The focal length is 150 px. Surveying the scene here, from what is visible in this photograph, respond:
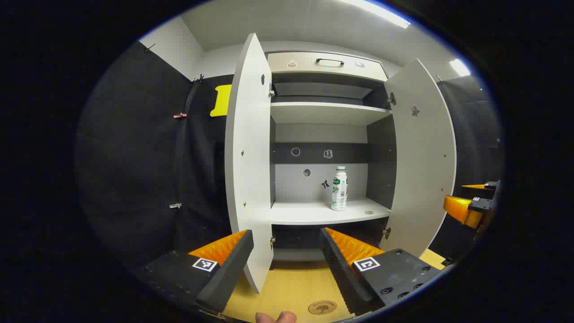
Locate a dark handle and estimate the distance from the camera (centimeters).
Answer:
(329, 61), 41.0 centimeters

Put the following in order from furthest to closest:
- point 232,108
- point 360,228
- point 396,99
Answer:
1. point 360,228
2. point 396,99
3. point 232,108

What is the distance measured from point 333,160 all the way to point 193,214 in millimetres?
1038

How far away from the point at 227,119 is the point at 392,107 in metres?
0.570

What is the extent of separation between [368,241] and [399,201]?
29.2 centimetres

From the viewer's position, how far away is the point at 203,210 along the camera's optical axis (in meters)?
0.852

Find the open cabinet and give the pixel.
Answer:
(323, 213)

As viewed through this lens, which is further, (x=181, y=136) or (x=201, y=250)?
(x=181, y=136)

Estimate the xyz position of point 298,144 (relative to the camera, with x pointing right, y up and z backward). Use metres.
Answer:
(0.063, 0.111, -0.727)

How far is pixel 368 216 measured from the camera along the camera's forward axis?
440 mm

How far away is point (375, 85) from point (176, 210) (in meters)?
1.401

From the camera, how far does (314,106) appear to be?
47.2 centimetres

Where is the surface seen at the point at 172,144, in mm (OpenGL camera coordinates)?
(-777, 144, -742)

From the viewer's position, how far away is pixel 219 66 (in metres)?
0.886

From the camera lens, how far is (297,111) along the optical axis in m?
0.533

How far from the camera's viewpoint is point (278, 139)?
0.731 m

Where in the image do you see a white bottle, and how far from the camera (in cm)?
(339, 189), 54.2 cm

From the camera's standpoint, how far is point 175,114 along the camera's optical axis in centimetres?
73.7

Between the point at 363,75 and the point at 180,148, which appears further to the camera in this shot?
the point at 180,148

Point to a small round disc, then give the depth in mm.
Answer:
[369,212], 479 mm

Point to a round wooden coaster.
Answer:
(322, 307)

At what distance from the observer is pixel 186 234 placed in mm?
742
